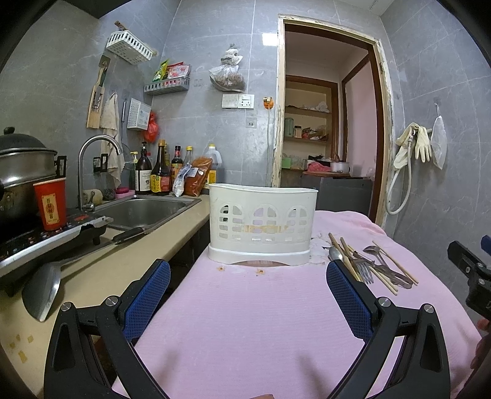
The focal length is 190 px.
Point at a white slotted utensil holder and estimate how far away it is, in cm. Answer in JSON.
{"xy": [263, 226], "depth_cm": 29.6}
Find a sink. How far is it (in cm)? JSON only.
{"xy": [144, 212], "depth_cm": 76.7}
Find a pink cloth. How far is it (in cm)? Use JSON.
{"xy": [245, 322], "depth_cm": 18.2}
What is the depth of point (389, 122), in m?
0.841
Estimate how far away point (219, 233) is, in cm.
30.9
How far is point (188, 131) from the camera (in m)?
0.952
